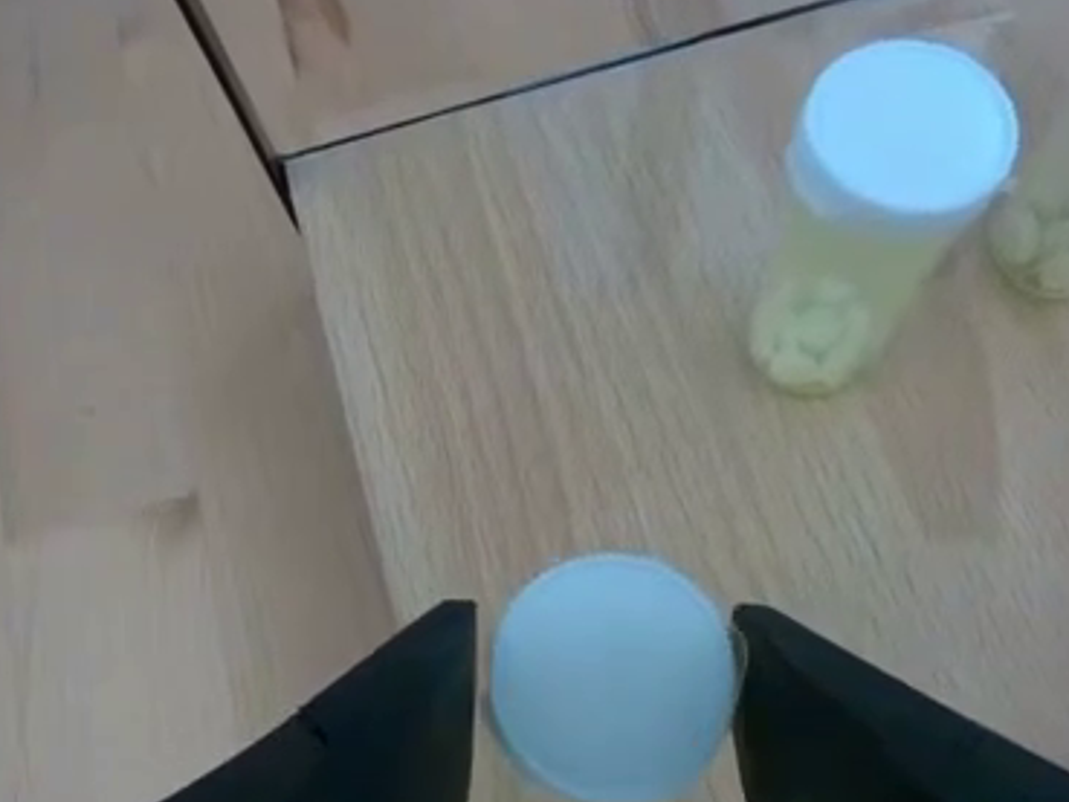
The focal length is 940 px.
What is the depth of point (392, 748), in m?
0.070
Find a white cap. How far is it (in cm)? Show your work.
Location: (612, 678)
Endpoints: (491, 667), (733, 691)
Size in pixels = √((733 − 491)² + (691 − 667)²) = 243 px
Physical size ≈ 2.6 cm
Distance from the camera = focal length × physical size / size in pixels = 940 × 2.6 / 243 = 10.1 cm
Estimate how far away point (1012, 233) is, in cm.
17.1
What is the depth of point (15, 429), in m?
0.232
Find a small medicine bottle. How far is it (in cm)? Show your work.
Location: (908, 134)
Endpoints: (787, 160), (933, 264)
Size in pixels = √((933 − 787)² + (264 − 160)²) = 179 px
Physical size ≈ 2.4 cm
Distance from the camera = focal length × physical size / size in pixels = 940 × 2.4 / 179 = 12.6 cm
